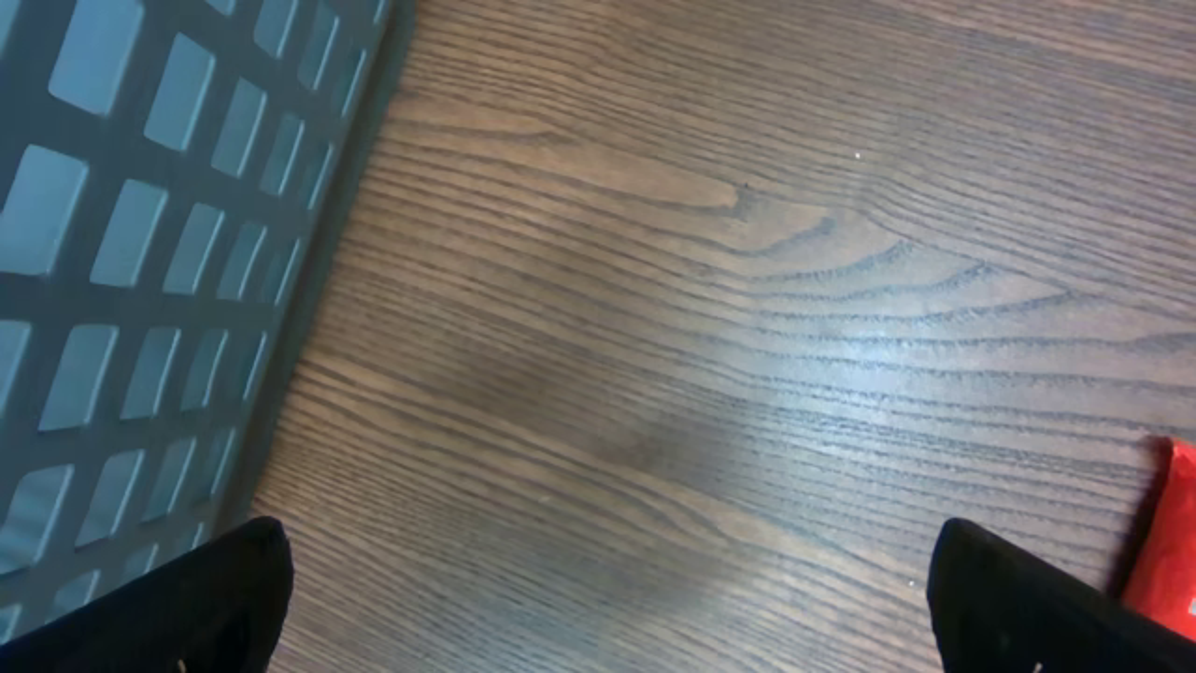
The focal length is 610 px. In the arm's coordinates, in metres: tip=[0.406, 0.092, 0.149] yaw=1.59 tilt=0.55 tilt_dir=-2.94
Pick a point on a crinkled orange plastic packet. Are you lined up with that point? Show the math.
Crinkled orange plastic packet: pixel (1161, 591)
Where the gripper would land: (639, 451)
Error right in the picture: about 0.183 m
Error up in the picture: about -0.045 m
Picture right, in the arm's axes = (cos(yaw), sin(yaw)) = (cos(1.59), sin(1.59)) = (-0.019, 1.000)
Picture up, in the arm's axes = (-sin(yaw), cos(yaw)) = (-1.000, -0.019)
Move = error right * picture right + error up * picture up = 0.183 * (-0.019, 1.000) + (-0.045) * (-1.000, -0.019) = (0.042, 0.184) m
Target = tip + move = (0.406, 0.092) + (0.042, 0.184) = (0.448, 0.276) m
Distance to move = sqrt(0.042^2 + 0.184^2) = 0.189 m
Lined up (within 0.02 m)? 0.189 >= 0.02, so no
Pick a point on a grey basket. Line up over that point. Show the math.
Grey basket: pixel (193, 113)
Where the gripper would land: (639, 451)
Error right in the picture: about -0.108 m
Error up in the picture: about 0.094 m
Picture right, in the arm's axes = (cos(yaw), sin(yaw)) = (cos(1.59), sin(1.59)) = (-0.019, 1.000)
Picture up, in the arm's axes = (-sin(yaw), cos(yaw)) = (-1.000, -0.019)
Move = error right * picture right + error up * picture up = -0.108 * (-0.019, 1.000) + 0.094 * (-1.000, -0.019) = (-0.092, -0.110) m
Target = tip + move = (0.406, 0.092) + (-0.092, -0.110) = (0.314, -0.018) m
Distance to move = sqrt((-0.092)^2 + (-0.110)^2) = 0.143 m
Lined up before moving (within 0.02 m)? 0.143 >= 0.02, so no
